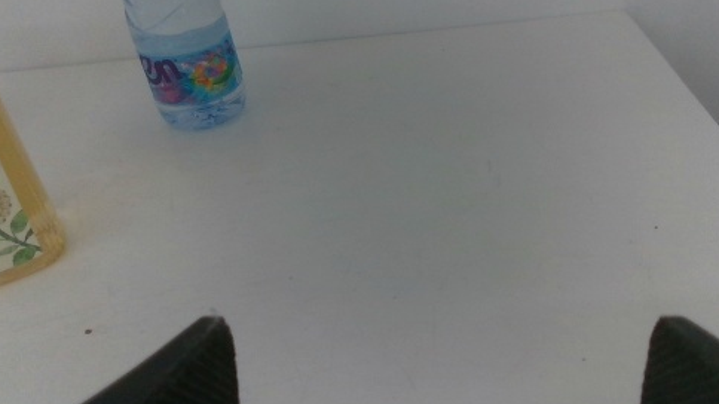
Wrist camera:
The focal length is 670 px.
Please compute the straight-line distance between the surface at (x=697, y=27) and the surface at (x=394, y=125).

About 335 mm

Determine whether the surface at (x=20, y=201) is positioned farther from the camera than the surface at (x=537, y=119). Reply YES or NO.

NO

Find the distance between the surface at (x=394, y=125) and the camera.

About 478 mm

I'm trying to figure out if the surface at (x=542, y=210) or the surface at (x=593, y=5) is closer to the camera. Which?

The surface at (x=542, y=210)

